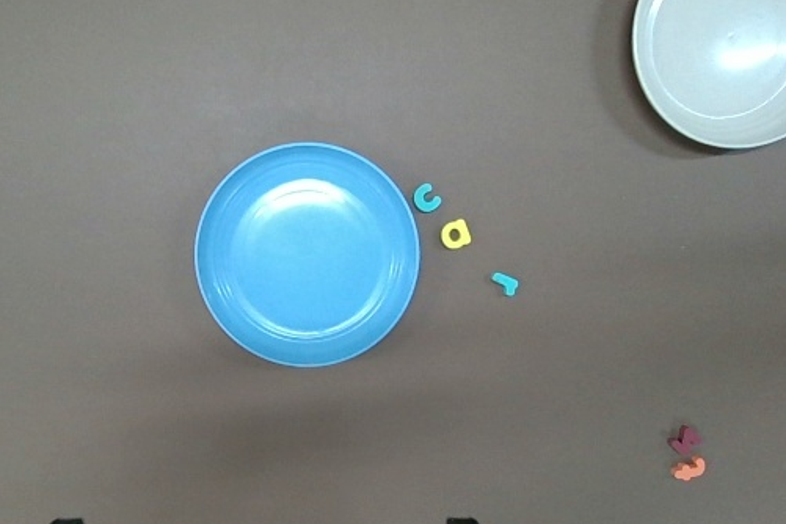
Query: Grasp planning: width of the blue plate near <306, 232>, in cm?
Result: I'd estimate 19.5 cm.
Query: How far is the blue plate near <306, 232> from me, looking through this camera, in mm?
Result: I'd estimate 552 mm.
